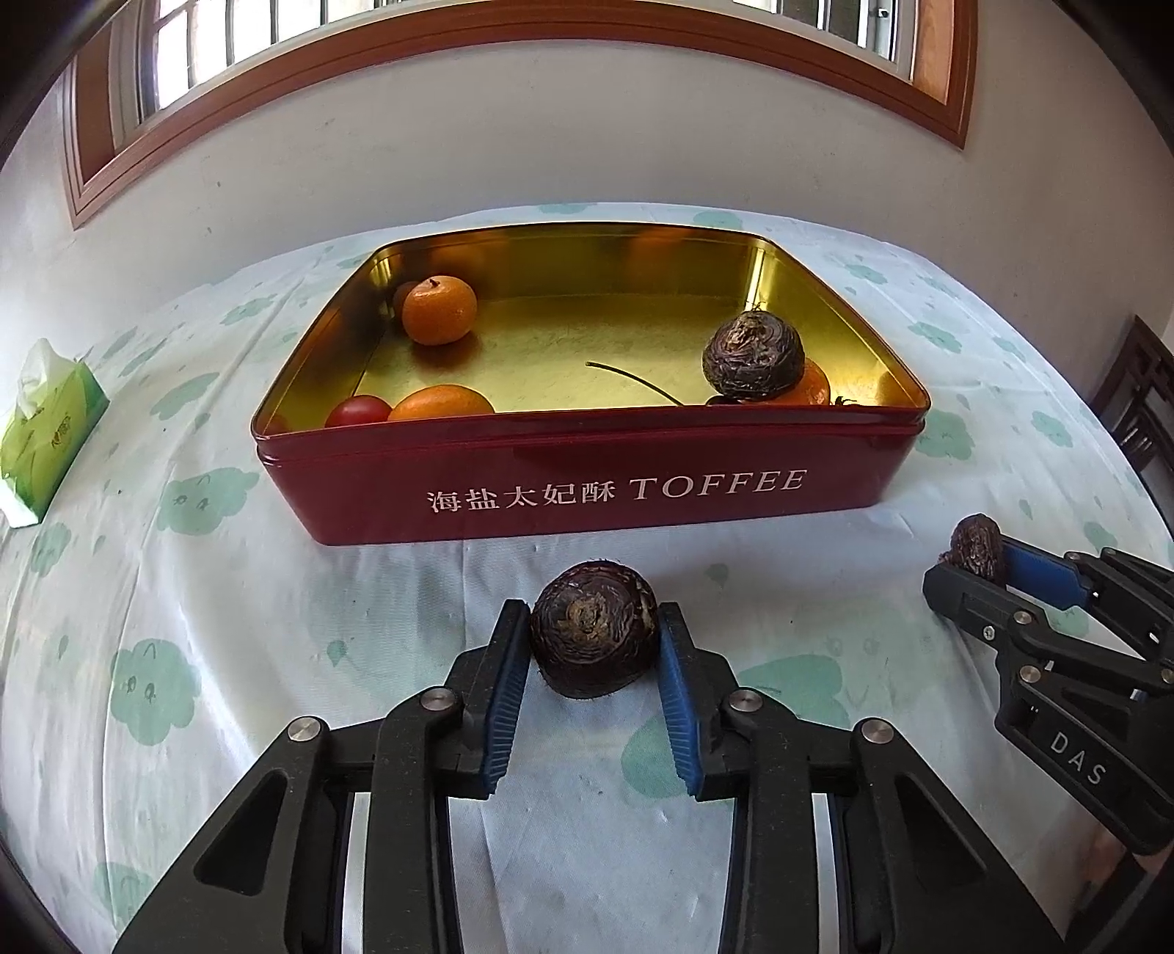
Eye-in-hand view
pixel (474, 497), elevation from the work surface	21 mm.
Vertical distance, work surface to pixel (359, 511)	17 mm.
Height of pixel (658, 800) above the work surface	0 mm.
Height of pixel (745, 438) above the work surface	40 mm.
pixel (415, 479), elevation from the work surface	30 mm.
